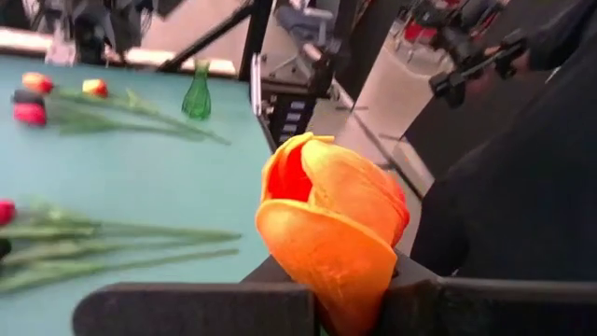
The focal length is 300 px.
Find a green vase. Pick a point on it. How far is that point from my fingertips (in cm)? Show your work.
Where the fingertips would meet: at (328, 223), depth: about 11.0 cm
Green vase: at (198, 101), depth: about 66.8 cm
Forward = object depth - fingertip depth = 66.8 - 11.0 = 55.8 cm
Right of the fingertips: about -23.6 cm
Down from the fingertips: about -17.3 cm
Total distance = sqrt(forward^2 + right^2 + down^2) = sqrt(55.8^2 + (-23.6)^2 + (-17.3)^2) = 63.0 cm
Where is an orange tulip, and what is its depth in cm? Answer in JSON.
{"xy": [38, 83], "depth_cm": 57.4}
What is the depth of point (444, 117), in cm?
234.2
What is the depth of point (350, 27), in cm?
83.2
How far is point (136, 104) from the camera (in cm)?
64.3
